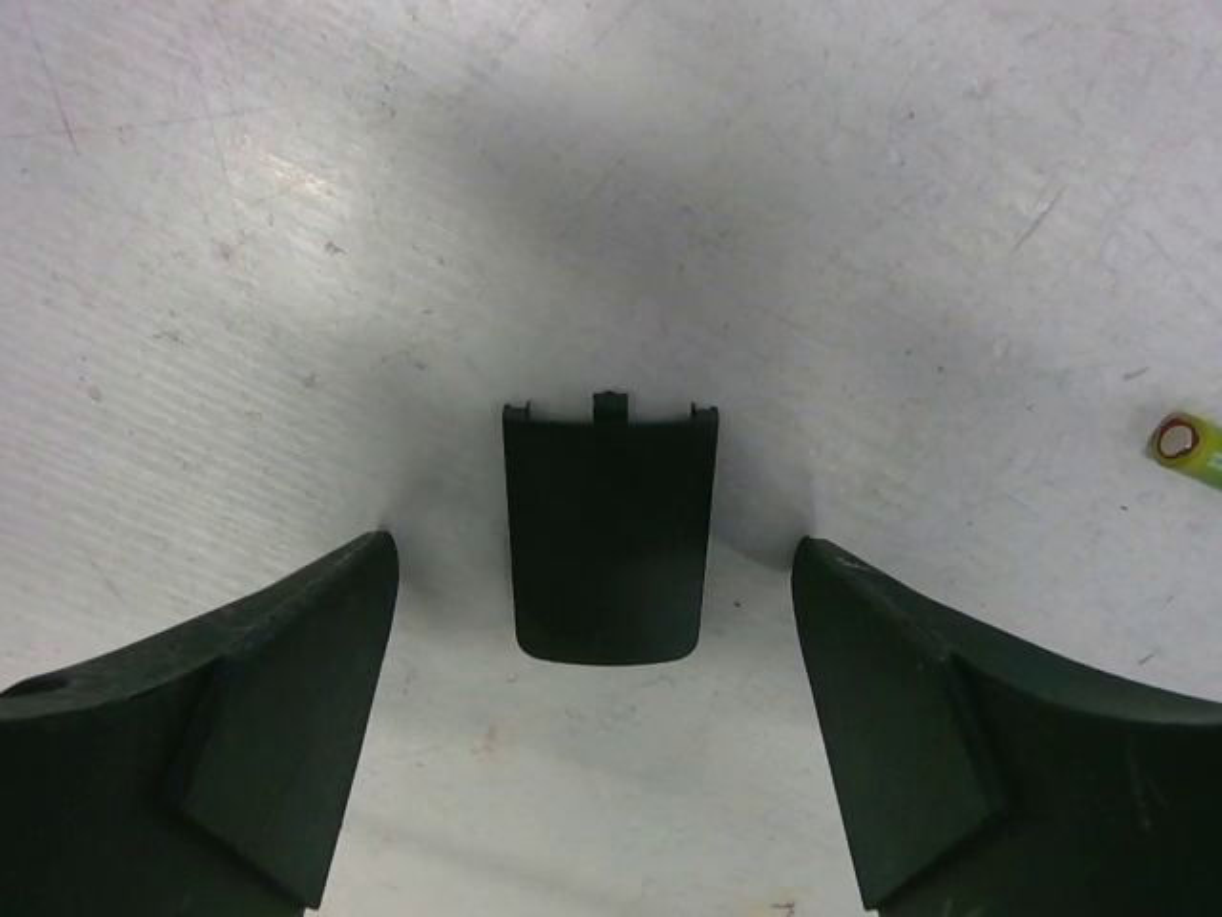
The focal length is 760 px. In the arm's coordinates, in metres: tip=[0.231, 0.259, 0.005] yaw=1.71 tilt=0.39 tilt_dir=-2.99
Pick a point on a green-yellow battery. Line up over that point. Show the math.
Green-yellow battery: pixel (1186, 444)
Going straight down, the gripper lands at: (592, 550)
Error right in the picture ~ 0.109 m
Error up in the picture ~ 0.026 m
Picture right, in the arm's axes = (cos(yaw), sin(yaw)) = (cos(1.71), sin(1.71)) = (-0.139, 0.990)
Picture up, in the arm's axes = (-sin(yaw), cos(yaw)) = (-0.990, -0.139)
Move = error right * picture right + error up * picture up = 0.109 * (-0.139, 0.990) + 0.026 * (-0.990, -0.139) = (-0.041, 0.104) m
New position = tip + move = (0.231, 0.259) + (-0.041, 0.104) = (0.190, 0.363) m
Distance to move = sqrt((-0.041)**2 + 0.104**2) = 0.112 m
Already lined up (within 0.02 m)? 0.112 >= 0.02, so no
